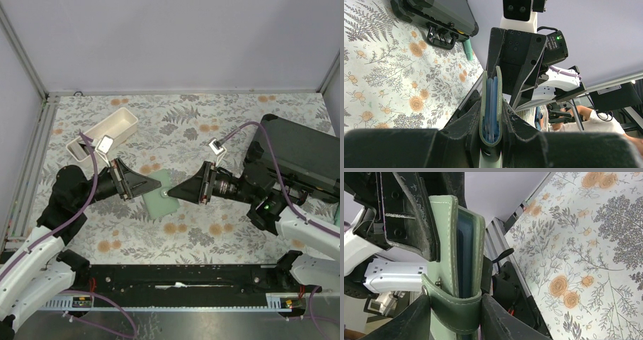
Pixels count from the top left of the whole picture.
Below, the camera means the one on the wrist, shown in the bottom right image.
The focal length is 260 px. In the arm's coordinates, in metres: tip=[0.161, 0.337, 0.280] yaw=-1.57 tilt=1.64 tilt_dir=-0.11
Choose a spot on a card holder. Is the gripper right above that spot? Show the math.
Card holder: at (446, 240)
Going straight down, the gripper lands at: (454, 298)
Error right in the image ≈ 0.025 m (measured parallel to the ground, though from here the point appears left of the landing spot)
Error up in the image ≈ 0.013 m
Image right, in the arm's axes = (cos(yaw), sin(yaw)) = (cos(-1.57), sin(-1.57)) = (0.001, -1.000)
Image up, in the arm's axes = (-sin(yaw), cos(yaw)) = (1.000, 0.001)
Move = error right × image right + error up × image up = 0.025 × (0.001, -1.000) + 0.013 × (1.000, 0.001) = (0.013, -0.025) m
New position = tip + move = (0.161, 0.337) + (0.013, -0.025) = (0.174, 0.312) m
Distance to move = √(0.013² + (-0.025)²) = 0.028 m
Lined up (within 0.02 m)? 0.028 ≥ 0.02, so no
